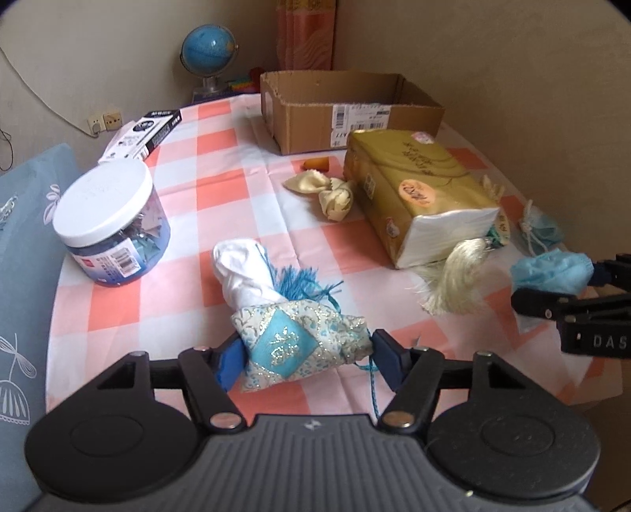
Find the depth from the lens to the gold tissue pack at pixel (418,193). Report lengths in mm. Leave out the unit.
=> 208
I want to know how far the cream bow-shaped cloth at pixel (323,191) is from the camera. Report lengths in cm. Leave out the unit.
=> 26.5
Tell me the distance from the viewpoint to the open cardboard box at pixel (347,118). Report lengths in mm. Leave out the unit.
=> 312
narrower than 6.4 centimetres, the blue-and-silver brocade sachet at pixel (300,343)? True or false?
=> True.
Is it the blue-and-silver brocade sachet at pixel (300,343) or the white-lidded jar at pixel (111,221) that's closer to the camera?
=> blue-and-silver brocade sachet
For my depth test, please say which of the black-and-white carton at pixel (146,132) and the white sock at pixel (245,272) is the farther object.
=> black-and-white carton
